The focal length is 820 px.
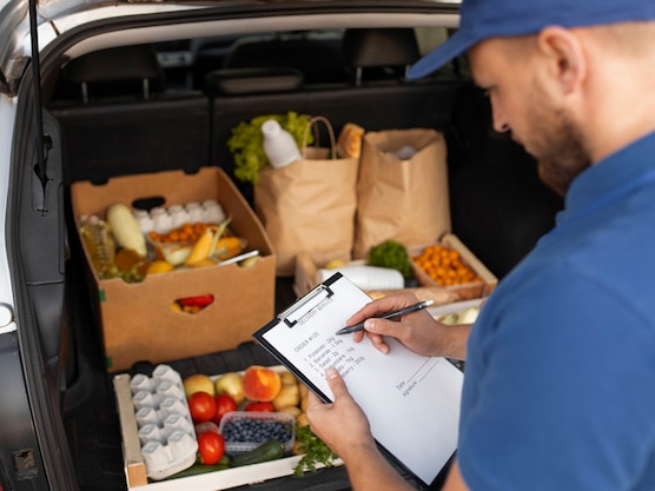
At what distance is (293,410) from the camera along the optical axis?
7.32 feet

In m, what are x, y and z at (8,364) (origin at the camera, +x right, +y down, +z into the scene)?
(-0.54, 0.20, 1.40)

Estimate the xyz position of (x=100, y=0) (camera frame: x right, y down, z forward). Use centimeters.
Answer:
(-51, -55, 187)

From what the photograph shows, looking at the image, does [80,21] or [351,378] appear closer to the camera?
[351,378]

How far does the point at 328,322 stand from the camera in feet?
5.16

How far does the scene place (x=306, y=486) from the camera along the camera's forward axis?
195cm

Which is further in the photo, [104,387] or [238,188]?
[238,188]

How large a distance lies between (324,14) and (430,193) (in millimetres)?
964

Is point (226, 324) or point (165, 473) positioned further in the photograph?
point (226, 324)

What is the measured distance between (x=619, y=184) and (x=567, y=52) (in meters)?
0.15

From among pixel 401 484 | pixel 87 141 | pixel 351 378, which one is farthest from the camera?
pixel 87 141

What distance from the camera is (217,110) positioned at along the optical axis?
9.11ft

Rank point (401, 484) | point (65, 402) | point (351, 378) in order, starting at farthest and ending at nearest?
point (65, 402) → point (351, 378) → point (401, 484)

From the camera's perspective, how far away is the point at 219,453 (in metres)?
2.02

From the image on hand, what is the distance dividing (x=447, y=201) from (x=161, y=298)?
121 cm

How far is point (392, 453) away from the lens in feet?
4.63

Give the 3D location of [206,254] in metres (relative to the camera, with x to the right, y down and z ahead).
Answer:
(-0.39, 0.03, 2.68)

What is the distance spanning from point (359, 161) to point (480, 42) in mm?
2004

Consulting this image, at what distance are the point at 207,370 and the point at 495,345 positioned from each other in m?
1.68

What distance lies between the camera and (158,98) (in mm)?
2719

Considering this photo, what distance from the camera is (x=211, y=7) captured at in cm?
204

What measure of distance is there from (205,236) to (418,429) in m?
1.39

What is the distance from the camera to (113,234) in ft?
9.01
